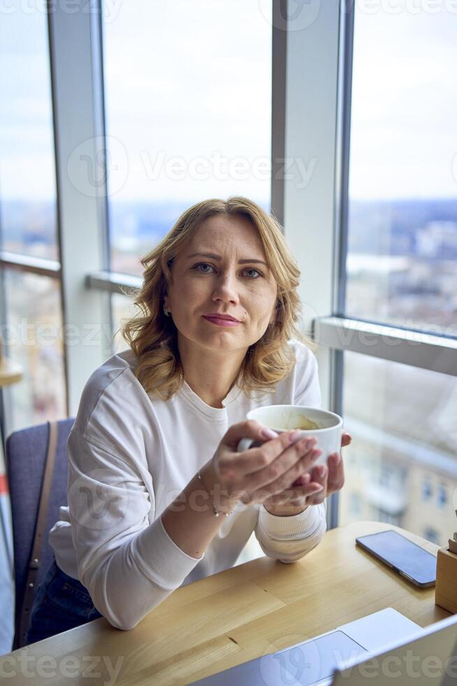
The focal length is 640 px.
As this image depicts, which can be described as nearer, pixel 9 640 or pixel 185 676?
pixel 185 676

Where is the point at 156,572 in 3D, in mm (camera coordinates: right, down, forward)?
(-107, 341, 952)

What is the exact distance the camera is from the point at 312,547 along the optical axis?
1149 mm

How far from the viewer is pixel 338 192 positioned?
1.63 metres

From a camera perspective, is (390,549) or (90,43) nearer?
(390,549)

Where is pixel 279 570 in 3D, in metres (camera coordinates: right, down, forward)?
(0.09, 0.40, 1.12)

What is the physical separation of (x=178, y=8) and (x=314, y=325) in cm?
120

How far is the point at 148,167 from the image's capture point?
2.28 metres

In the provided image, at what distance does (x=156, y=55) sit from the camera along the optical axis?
2197 millimetres

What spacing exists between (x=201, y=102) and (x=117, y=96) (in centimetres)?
52

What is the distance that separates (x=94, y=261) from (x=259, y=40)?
3.70 ft

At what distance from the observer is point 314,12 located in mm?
1471

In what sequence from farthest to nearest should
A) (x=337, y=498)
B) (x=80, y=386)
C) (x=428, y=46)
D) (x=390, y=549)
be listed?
(x=80, y=386) > (x=337, y=498) > (x=428, y=46) > (x=390, y=549)

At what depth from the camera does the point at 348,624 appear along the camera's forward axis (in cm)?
95

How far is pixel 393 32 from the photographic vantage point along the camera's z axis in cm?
148

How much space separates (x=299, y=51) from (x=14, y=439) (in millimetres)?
1082

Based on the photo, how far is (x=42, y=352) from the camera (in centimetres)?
316

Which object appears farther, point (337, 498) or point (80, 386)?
point (80, 386)

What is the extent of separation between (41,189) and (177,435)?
83.8 inches

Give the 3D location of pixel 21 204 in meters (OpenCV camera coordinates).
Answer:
(-1.03, -0.69, 3.17)

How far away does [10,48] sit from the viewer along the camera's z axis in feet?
9.82

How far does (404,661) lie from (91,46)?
246 cm

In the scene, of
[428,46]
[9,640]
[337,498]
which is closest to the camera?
[428,46]
